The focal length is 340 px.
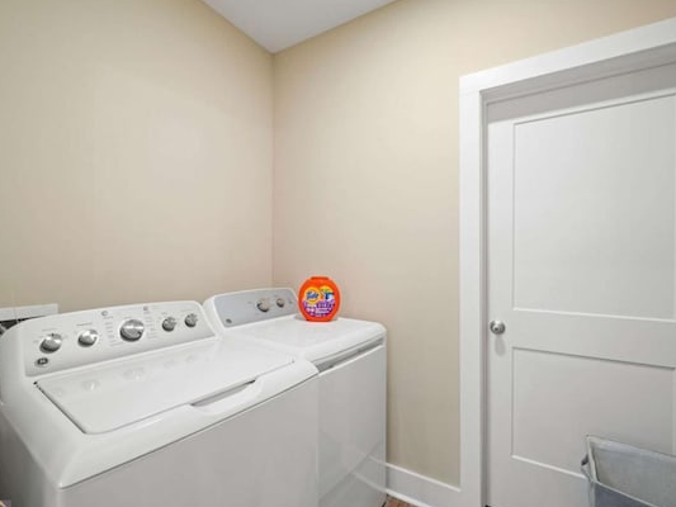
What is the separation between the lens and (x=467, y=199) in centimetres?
154

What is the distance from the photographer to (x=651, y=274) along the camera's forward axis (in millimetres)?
1314

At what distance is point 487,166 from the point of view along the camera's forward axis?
1.61m

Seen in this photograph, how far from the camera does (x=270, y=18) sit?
6.06 feet

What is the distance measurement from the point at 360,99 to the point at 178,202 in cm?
109

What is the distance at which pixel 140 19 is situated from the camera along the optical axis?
1.49 metres

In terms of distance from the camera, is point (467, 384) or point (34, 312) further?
point (467, 384)

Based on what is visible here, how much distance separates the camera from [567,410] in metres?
1.45

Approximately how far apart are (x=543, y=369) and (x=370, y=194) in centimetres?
115

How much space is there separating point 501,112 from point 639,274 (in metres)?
0.89

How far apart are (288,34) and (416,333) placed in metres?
1.84

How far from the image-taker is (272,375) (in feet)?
3.29

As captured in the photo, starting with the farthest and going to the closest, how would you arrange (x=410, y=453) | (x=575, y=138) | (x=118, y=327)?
(x=410, y=453) → (x=575, y=138) → (x=118, y=327)

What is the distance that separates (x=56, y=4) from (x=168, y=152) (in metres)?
0.61

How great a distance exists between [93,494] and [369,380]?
1.09 m

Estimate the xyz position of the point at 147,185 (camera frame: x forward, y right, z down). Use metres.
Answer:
(1.51, -0.85, -0.30)

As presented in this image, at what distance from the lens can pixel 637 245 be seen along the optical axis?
1.33m

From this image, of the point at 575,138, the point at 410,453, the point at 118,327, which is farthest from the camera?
the point at 410,453

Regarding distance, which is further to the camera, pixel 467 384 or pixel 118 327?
pixel 467 384

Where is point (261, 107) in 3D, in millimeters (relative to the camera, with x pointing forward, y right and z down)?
(2111, -476, -913)

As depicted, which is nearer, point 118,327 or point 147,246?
point 118,327

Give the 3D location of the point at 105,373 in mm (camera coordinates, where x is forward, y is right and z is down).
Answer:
(979, -678, 350)

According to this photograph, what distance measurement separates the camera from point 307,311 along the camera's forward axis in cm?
173
